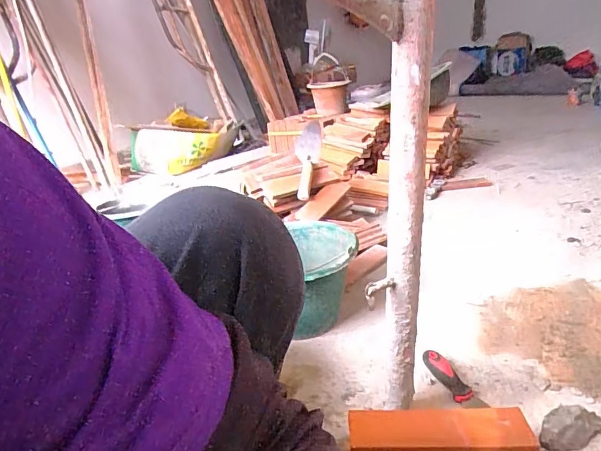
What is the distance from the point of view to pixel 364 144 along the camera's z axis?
1.73 metres

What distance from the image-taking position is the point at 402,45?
422 millimetres

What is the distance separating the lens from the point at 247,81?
2507 mm

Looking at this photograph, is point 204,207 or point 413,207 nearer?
point 204,207

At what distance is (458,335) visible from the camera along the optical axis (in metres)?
0.80

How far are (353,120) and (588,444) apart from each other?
1.45 meters

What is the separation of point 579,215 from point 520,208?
0.16 meters

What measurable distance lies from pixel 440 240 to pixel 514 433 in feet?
2.12

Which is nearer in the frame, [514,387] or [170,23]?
[514,387]

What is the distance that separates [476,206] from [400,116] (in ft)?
3.42

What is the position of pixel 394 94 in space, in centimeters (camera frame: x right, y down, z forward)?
(10.1, -14.0, 45.0)

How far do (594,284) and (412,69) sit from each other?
2.523 ft

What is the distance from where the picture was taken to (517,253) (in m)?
1.06

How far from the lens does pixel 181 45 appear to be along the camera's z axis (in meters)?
2.38

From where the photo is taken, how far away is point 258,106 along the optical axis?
2580 mm

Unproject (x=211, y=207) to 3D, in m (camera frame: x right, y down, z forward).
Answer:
(-0.057, -0.012, 0.274)

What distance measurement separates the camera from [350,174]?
167.0cm

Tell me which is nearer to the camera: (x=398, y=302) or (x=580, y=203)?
(x=398, y=302)

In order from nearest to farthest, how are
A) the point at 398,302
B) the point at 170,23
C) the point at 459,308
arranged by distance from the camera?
the point at 398,302
the point at 459,308
the point at 170,23

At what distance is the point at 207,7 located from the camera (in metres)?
2.30

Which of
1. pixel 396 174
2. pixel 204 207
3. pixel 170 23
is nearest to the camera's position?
pixel 204 207

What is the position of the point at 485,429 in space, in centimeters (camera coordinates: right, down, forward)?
(23.3, 25.7, 53.4)
